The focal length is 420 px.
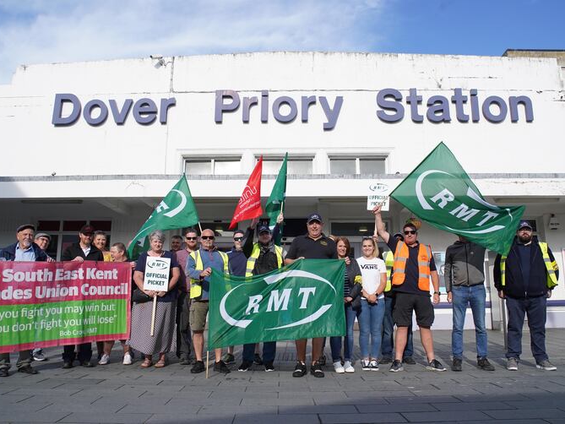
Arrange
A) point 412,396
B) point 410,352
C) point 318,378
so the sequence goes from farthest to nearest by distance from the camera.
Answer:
1. point 410,352
2. point 318,378
3. point 412,396

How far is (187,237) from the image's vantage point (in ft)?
20.5

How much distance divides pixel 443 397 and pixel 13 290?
5.38m

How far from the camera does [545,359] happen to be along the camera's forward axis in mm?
5581

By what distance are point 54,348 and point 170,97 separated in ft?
24.4

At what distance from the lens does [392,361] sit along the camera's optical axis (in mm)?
6118

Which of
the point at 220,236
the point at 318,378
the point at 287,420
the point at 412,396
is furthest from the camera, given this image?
the point at 220,236

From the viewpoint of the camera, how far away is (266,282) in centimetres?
544

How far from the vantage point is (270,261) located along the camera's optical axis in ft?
18.8

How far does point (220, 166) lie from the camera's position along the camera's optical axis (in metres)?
12.2

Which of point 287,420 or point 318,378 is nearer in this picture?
point 287,420

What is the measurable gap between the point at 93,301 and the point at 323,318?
3.34 meters

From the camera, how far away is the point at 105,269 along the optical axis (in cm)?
622

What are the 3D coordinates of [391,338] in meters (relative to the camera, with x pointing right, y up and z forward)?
(1.65, -1.91, 6.29)

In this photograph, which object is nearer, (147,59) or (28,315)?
(28,315)

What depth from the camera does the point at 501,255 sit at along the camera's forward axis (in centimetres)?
584

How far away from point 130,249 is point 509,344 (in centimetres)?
569

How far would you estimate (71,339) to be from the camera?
5.75m

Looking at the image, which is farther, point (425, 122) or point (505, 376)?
point (425, 122)

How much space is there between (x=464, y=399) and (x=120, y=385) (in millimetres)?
3723

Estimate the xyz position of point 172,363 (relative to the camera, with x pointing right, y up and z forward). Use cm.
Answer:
(-165, -228, 629)

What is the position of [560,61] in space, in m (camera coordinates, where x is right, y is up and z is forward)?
(11.06, 6.00, 16.49)

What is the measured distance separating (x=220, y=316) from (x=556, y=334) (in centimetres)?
821
